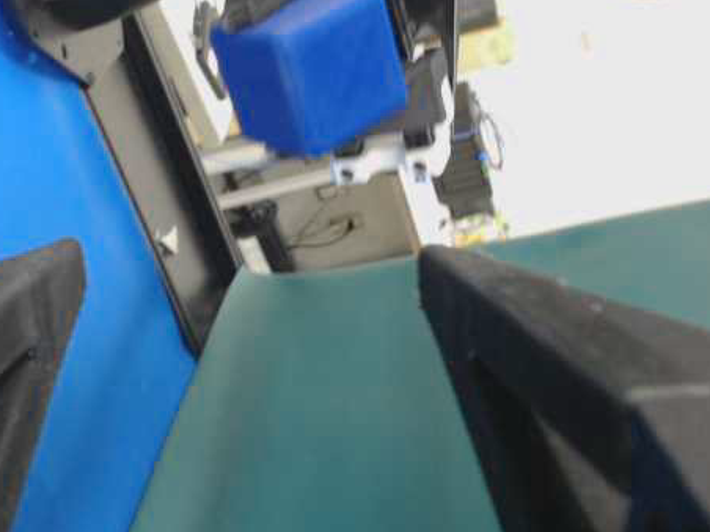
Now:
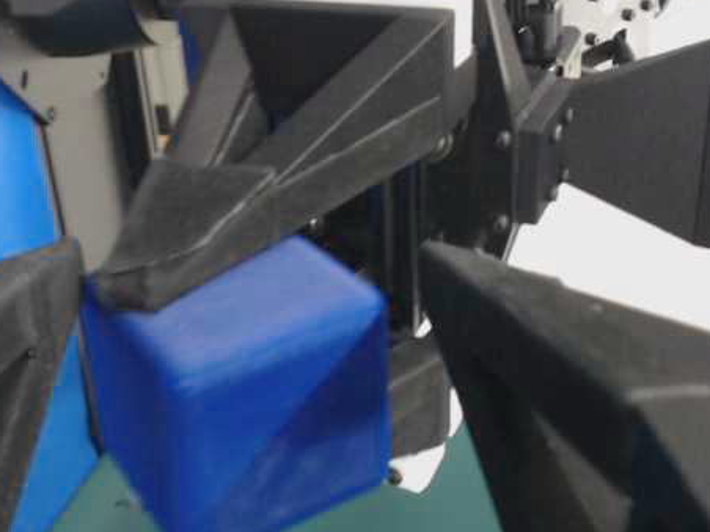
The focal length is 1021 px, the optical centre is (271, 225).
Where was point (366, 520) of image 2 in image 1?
[432, 353]
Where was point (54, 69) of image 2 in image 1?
[83, 41]
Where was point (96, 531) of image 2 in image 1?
[212, 417]
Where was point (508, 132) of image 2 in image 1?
out of view
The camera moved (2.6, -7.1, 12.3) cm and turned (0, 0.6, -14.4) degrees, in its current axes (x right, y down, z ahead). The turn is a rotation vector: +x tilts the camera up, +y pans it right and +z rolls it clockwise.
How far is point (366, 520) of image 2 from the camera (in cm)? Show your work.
In image 1: (432, 353)
Lens distortion: small
Corrected for the turn = (432, 353) rotated by (0, -0.6, 14.4) degrees = (384, 387)
Disparity in y = 387 - 520 = -133 px
Pixels from centre = 387 - 225 = 162 px
Depth = (focal length * move down - pixels from centre * move ahead) / disparity = (1021 * (-7.1) - 162 * 12.3) / (-133) = (-7249.1 - 1992.6) / (-133) = -9241.7 / (-133) = 69.5 cm
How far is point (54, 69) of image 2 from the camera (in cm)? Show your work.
In image 1: (83, 41)
Lens distortion: small
Corrected for the turn = (83, 41) rotated by (0, -0.6, 14.4) degrees = (124, -2)
Disparity in y = -2 - 69 = -71 px
Pixels from centre = -2 - 225 = -227 px
Depth = (focal length * move down - pixels from centre * move ahead) / disparity = (1021 * (-7.1) - (-227) * 12.3) / (-71) = (-7249.1 - (-2792.1)) / (-71) = -4457 / (-71) = 62.8 cm
